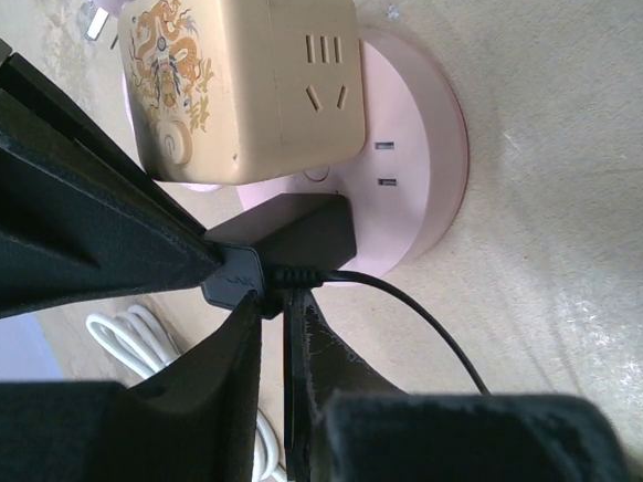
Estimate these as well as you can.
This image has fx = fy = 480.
For the cream cube adapter at pixel (241, 42), the stationary target, which direction must the round pink power strip at pixel (403, 178) be moved horizontally in the image?
left

To head to the cream cube adapter at pixel (241, 42), should the round pink power strip at pixel (403, 178) move down or up in the image?
up

